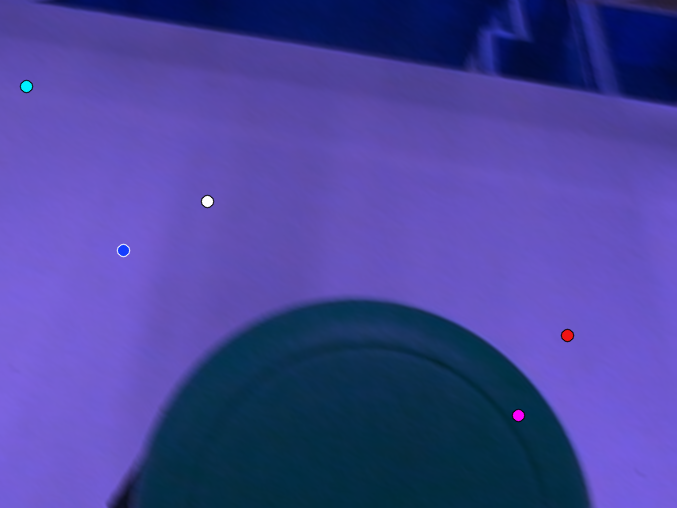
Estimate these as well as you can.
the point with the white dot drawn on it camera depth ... 35.5 centimeters.
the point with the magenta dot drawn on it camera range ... 7.0 centimeters.
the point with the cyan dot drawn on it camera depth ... 38.3 centimeters.
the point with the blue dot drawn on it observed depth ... 33.1 centimeters.
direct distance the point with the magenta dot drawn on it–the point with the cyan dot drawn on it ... 37.3 centimeters.
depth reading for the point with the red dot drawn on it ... 34.5 centimeters.
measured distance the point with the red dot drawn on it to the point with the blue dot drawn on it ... 19.4 centimeters.
